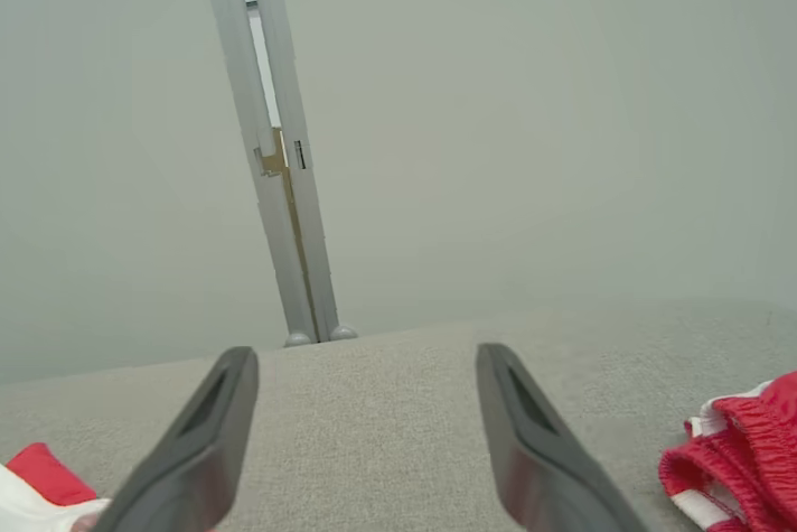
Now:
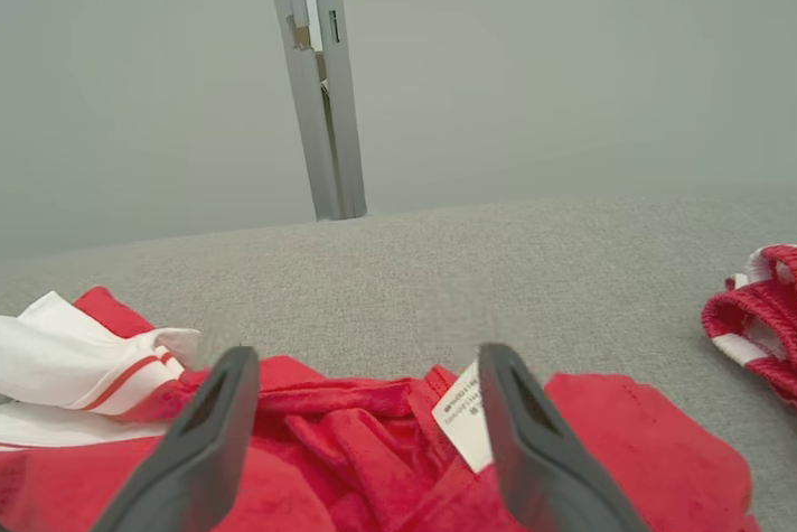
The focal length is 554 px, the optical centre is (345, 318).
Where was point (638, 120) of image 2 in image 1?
[598, 230]
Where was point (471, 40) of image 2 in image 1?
[431, 162]
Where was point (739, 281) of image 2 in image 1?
[696, 428]
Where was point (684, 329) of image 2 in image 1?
[643, 482]
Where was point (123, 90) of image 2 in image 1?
[95, 214]
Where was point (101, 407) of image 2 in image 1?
out of view
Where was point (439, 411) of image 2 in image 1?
out of view
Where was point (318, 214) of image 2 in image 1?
[290, 327]
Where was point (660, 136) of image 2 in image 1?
[621, 243]
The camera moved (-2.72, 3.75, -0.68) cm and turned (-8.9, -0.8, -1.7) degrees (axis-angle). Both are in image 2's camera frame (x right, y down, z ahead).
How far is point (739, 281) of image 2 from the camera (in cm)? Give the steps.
In image 1: (696, 428)
Lens distortion: small
Without the rotation = (696, 428) rotated by (8.9, 0.8, 1.7) degrees = (698, 351)
Disparity in y = 351 - 281 = 70 px
Pixels from centre = 351 - 318 = 33 px
Depth = (focal length · move down - pixels from centre · move ahead) / disparity = (554 · 3.75 - 33 · (-0.68)) / 70 = (2077.5 - (-22.44)) / 70 = 2099.94 / 70 = 30.0 cm
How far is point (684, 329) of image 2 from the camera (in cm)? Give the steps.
In image 1: (643, 482)
Lens distortion: small
Without the rotation = (643, 482) rotated by (8.9, 0.8, 1.7) degrees = (639, 401)
Disparity in y = 401 - 329 = 72 px
Pixels from centre = 401 - 318 = 83 px
Depth = (focal length · move down - pixels from centre · move ahead) / disparity = (554 · 3.75 - 83 · (-0.68)) / 72 = (2077.5 - (-56.44)) / 72 = 2133.94 / 72 = 29.6 cm
